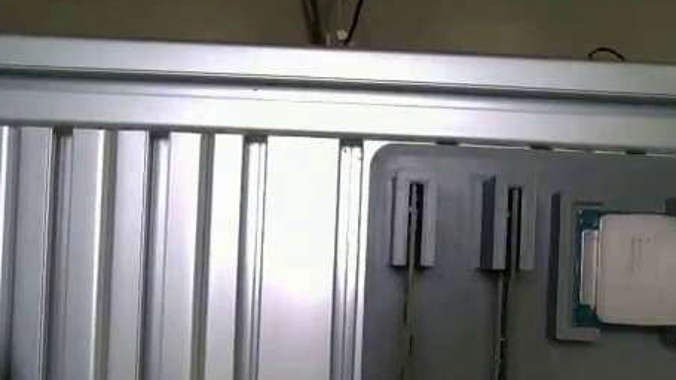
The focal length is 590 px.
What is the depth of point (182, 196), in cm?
23.7
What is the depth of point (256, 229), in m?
0.24
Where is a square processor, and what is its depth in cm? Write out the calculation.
Position in the image: (644, 260)
Edge pixels: (640, 325), (644, 214)
Apparent span = √((644 − 640)² + (325 − 214)²) = 111 px
Physical span ≈ 4.2 cm
Depth = focal length × physical span / apparent span = 590 × 4.2 / 111 = 22.3 cm
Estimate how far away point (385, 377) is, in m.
0.23
